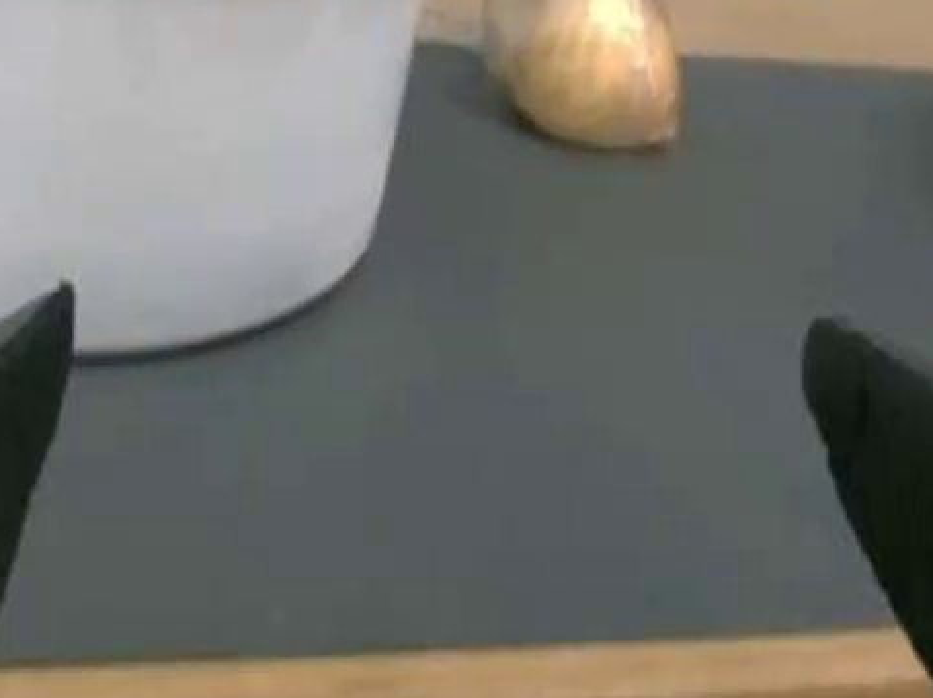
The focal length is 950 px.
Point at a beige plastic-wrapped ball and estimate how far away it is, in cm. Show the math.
Pixel: (580, 47)
Endpoints: (491, 64), (673, 47)
Apparent size = √((673 − 491)² + (64 − 47)²) = 183 px
Physical size ≈ 8.4 cm
Depth = focal length × physical size / apparent size = 950 × 8.4 / 183 = 43.6 cm
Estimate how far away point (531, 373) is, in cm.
29.2
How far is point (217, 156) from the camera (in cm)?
25.5
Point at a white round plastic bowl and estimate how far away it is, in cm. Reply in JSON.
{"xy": [86, 43], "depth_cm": 22.6}
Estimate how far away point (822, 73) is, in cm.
59.2
